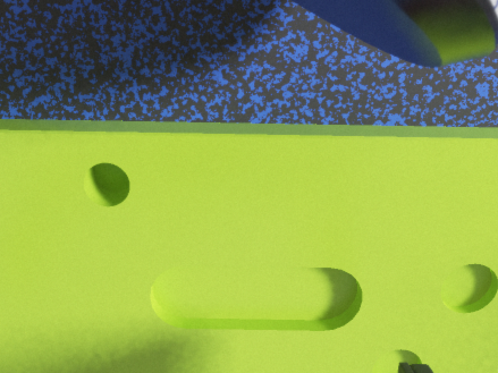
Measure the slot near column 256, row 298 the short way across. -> 0.017 metres
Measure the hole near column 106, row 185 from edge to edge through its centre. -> 0.010 metres
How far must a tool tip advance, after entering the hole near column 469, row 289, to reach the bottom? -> 0.003 metres
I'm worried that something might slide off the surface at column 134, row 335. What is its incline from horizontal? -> 0 deg
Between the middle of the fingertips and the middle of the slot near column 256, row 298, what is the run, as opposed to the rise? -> 0.022 metres
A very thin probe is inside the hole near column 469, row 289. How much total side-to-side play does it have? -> 0.013 metres
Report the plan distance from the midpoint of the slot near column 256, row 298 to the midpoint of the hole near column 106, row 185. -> 0.044 metres
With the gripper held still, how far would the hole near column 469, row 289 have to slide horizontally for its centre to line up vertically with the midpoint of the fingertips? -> 0.072 metres
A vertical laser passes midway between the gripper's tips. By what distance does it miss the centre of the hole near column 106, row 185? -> 0.037 metres
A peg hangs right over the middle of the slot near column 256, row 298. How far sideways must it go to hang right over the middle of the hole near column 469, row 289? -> 0.050 metres
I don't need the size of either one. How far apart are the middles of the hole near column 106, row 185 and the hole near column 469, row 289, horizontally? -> 0.087 metres
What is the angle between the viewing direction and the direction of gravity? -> 19 deg
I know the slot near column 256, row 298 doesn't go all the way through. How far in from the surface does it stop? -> 0.005 metres
